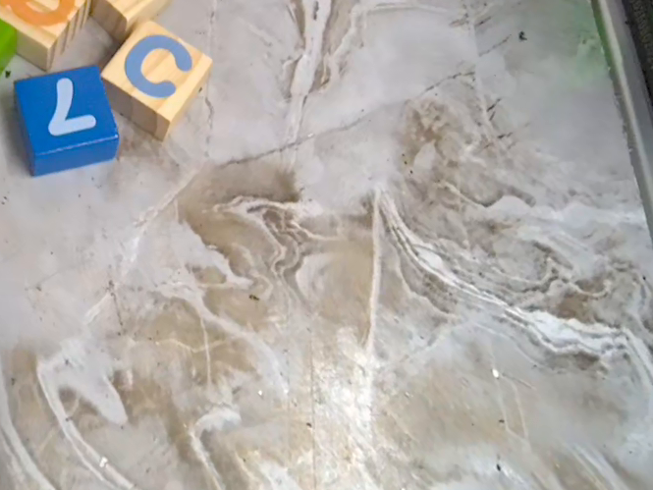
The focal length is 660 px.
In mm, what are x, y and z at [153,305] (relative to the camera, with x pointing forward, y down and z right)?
(210, 19, -54)

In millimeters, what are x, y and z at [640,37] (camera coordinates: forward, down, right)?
(329, -81, 118)

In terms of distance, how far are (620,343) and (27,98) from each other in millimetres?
212

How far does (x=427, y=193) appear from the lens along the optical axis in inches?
10.50

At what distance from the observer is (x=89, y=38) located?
9.10 inches

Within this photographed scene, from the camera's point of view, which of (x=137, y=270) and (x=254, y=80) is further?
(x=254, y=80)

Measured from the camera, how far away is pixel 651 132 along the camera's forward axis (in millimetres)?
316

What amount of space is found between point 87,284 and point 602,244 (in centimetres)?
18.5

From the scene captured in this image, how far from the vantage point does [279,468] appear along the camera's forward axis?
8.27 inches

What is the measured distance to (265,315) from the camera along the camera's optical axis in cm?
22.5

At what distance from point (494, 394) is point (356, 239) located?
0.198 feet

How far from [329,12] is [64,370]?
6.77 inches

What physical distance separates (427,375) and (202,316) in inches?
2.90

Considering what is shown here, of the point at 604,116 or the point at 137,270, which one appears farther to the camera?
the point at 604,116

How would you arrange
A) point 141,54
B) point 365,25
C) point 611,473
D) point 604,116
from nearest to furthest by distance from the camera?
point 141,54 < point 611,473 < point 365,25 < point 604,116

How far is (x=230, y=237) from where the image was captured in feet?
0.751

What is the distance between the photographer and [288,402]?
21.8 centimetres

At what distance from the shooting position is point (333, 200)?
0.820ft

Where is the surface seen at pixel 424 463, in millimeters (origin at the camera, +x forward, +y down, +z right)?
(230, 61, 25)

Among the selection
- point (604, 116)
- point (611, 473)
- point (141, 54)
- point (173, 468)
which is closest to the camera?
point (173, 468)

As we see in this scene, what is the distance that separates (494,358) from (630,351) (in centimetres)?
4.9

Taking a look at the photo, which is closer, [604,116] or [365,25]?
[365,25]

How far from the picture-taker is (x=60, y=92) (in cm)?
20.4
